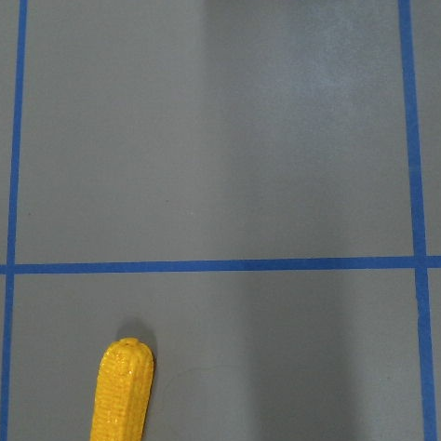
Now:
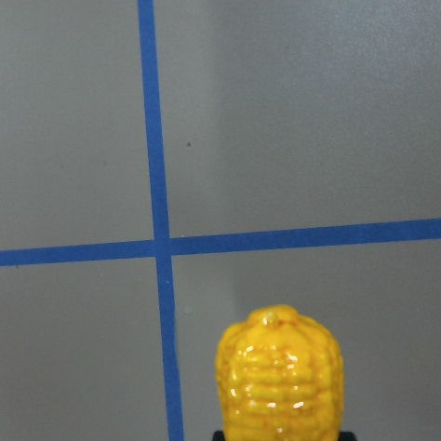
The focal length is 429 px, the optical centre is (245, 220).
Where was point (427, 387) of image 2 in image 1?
[159, 365]
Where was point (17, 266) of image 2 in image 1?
out of view
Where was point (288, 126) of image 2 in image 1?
[98, 208]
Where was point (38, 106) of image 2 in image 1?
out of view
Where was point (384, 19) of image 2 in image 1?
[152, 155]
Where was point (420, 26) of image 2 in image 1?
[169, 161]
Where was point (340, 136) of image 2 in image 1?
[124, 217]
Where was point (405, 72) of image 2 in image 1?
[160, 185]
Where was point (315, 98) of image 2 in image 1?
[114, 194]
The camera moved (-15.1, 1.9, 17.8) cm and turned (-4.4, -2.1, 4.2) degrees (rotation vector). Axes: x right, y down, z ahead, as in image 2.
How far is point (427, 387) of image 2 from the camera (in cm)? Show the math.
In image 1: (159, 365)
Lens distortion: small
With the camera's turn undone = (159, 365) rotated by (4.4, 2.1, -4.2) degrees = (186, 334)
Shift in x = 186 - 427 = -241 px
Pixels from centre = 186 - 245 = -59 px
Depth = (focal length * move right - pixels from centre * move ahead) / shift = (429 * (-15.1) - (-59) * 17.8) / (-241) = (-6477.9 - (-1050.2)) / (-241) = -5427.7 / (-241) = 22.5 cm
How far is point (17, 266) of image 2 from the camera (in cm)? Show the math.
In image 1: out of view, so can't triangulate
Estimated depth: about 28.1 cm
